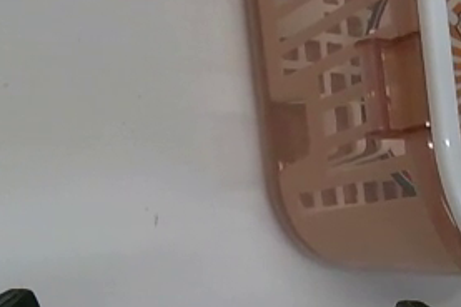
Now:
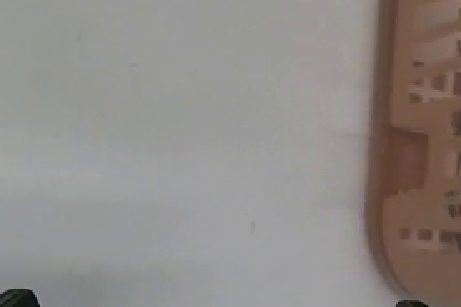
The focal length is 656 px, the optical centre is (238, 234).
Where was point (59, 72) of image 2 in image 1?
out of view
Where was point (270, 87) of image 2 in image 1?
[148, 85]
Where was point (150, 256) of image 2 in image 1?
[56, 263]
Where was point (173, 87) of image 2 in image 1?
[50, 100]
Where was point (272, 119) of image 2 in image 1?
[155, 115]
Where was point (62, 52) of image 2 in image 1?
out of view
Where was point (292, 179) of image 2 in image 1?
[187, 168]
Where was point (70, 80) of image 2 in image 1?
out of view
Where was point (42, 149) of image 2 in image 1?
out of view
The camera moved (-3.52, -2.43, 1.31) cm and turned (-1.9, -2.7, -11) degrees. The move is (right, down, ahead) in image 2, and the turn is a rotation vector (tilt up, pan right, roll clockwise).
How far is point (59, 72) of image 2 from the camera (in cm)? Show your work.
In image 1: out of view, so can't triangulate
Estimated depth ≈ 30.8 cm
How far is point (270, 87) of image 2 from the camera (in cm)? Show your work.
In image 1: (148, 85)
Lens distortion: small
Corrected for the turn = (148, 85) rotated by (1.9, 2.7, 11) degrees = (211, 51)
Parallax in x = 211 - 270 = -59 px
Pixels from centre = 211 - 238 = -27 px
Depth = (focal length * move right - pixels from centre * move ahead) / parallax = (656 * (-3.52) - (-27) * 1.31) / (-59) = (-2309.12 - (-35.37)) / (-59) = -2273.75 / (-59) = 38.5 cm
